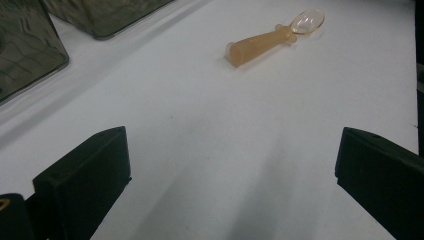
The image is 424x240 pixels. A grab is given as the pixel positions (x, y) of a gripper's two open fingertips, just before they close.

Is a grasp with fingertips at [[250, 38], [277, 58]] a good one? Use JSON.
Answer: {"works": true}

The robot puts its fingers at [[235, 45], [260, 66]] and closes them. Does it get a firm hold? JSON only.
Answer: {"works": true}

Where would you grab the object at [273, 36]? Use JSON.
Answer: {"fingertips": [[234, 39], [283, 61]]}

